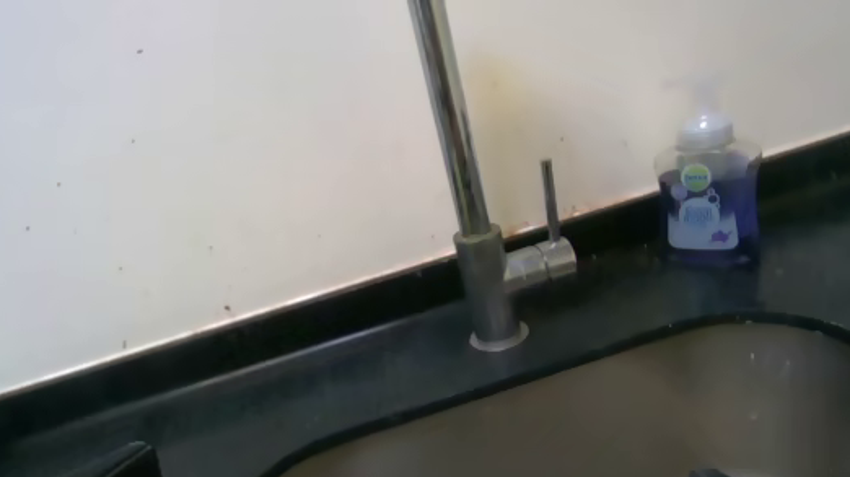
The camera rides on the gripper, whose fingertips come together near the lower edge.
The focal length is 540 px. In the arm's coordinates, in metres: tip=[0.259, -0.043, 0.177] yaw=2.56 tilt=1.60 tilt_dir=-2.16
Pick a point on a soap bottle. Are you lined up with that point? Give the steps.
Soap bottle: pixel (705, 168)
Where the gripper would land if lowered vertically: below the picture
Offset right in the picture ≈ 0.210 m
Offset up in the picture ≈ 0.368 m
Picture right, in the arm's axes = (cos(yaw), sin(yaw)) = (cos(2.56), sin(2.56)) = (-0.836, 0.549)
Picture up, in the arm's axes = (-sin(yaw), cos(yaw)) = (-0.549, -0.836)
Move = offset right * picture right + offset up * picture up = 0.210 * (-0.836, 0.549) + 0.368 * (-0.549, -0.836) = (-0.378, -0.192) m
Goal = tip + move = (0.259, -0.043) + (-0.378, -0.192) = (-0.119, -0.235) m
Distance to move = sqrt((-0.378)^2 + (-0.192)^2) = 0.424 m
Lined up (within 0.02 m)? 0.424 >= 0.02, so no
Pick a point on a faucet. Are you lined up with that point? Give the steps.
Faucet: pixel (499, 274)
Where the gripper would land if lowered vertically: below the picture
Offset right in the picture ≈ 0.025 m
Offset up in the picture ≈ 0.288 m
Picture right, in the arm's axes = (cos(yaw), sin(yaw)) = (cos(2.56), sin(2.56)) = (-0.836, 0.549)
Picture up, in the arm's axes = (-sin(yaw), cos(yaw)) = (-0.549, -0.836)
Move = offset right * picture right + offset up * picture up = 0.025 * (-0.836, 0.549) + 0.288 * (-0.549, -0.836) = (-0.179, -0.227) m
Goal = tip + move = (0.259, -0.043) + (-0.179, -0.227) = (0.080, -0.270) m
Distance to move = sqrt((-0.179)^2 + (-0.227)^2) = 0.289 m
Lined up (within 0.02 m)? 0.289 >= 0.02, so no
